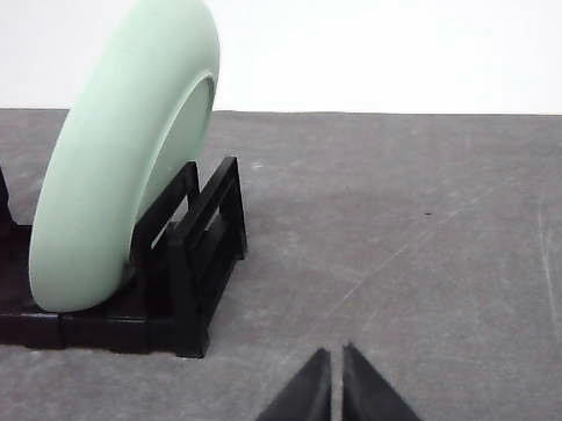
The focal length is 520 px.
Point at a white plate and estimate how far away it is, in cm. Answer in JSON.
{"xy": [135, 124], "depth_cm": 23.4}
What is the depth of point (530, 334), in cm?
32.4
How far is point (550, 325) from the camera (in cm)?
33.2
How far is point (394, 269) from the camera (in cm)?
38.6
